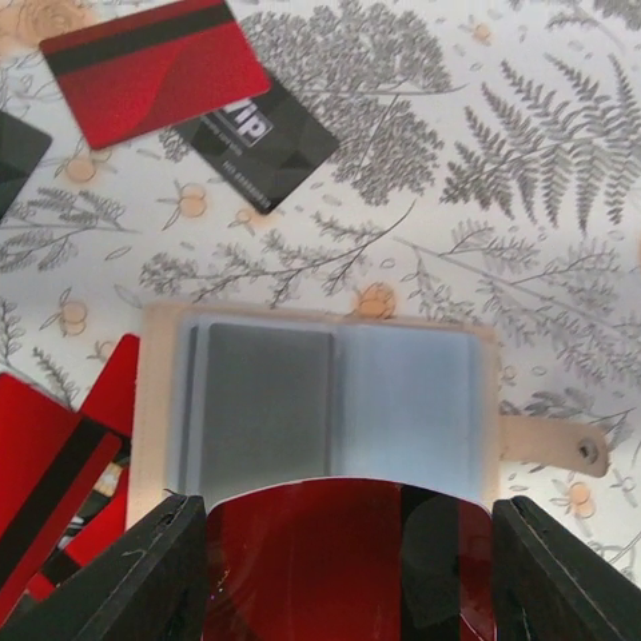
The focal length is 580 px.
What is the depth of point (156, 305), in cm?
23.4
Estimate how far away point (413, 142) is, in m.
0.28
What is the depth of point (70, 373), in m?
0.23
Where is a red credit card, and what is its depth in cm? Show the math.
Position in the image: (159, 66)
Opposite edges: (64, 97), (245, 38)
Apparent span = √((245 - 64)² + (97 - 38)²) = 190 px
Actual span ≈ 8.5 cm
Depth = focal length × actual span / apparent span = 580 × 8.5 / 190 = 25.9 cm
